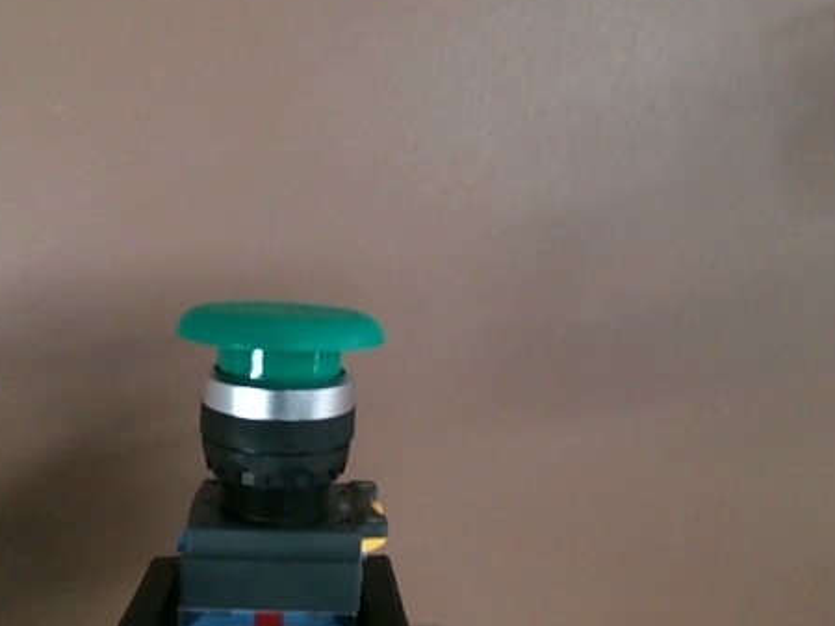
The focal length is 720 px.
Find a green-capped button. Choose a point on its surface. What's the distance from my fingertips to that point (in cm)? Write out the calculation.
Where the fingertips would meet: at (270, 593), depth ≈ 16.4 cm
Green-capped button: at (273, 342), depth ≈ 12.4 cm
Ahead = object depth − fingertip depth = 12.4 − 16.4 = -4.0 cm
Right of the fingertips ≈ 0.3 cm
Down from the fingertips ≈ -5.8 cm
Total distance = √(ahead² + right² + down²) = √((-4.0)² + 0.3² + (-5.8)²) = 7.1 cm
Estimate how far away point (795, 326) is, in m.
0.295
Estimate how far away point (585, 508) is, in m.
0.308
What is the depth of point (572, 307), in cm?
29.3
